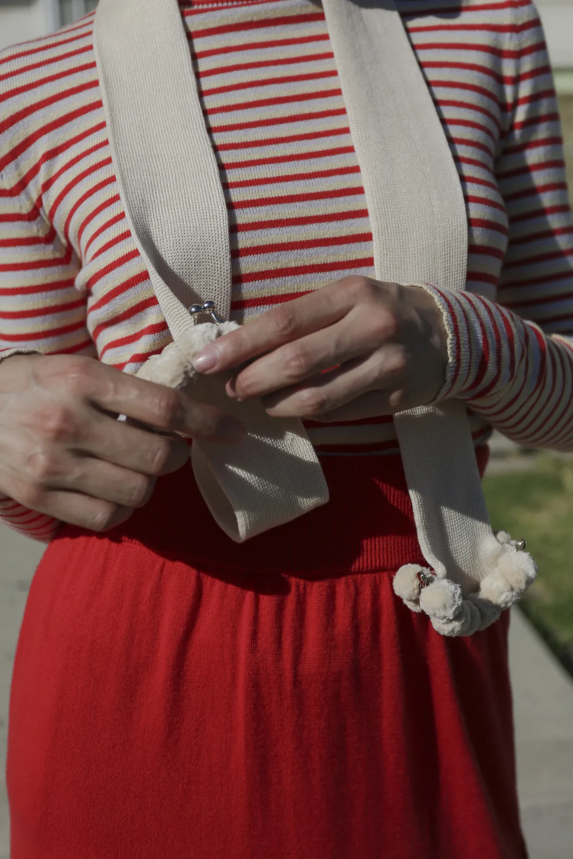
> Roughly how long would you say the white pom pom at 508,578 is in centimetres?
4 cm
> open gripper how much for the scarf end at 471,605 in centimetres?
8 cm
> If I'm looking through this camera, how far away is the scarf end at 471,605 in centimetres?
79 cm
> The ribbed waistband — depth in centimetres?
82 cm
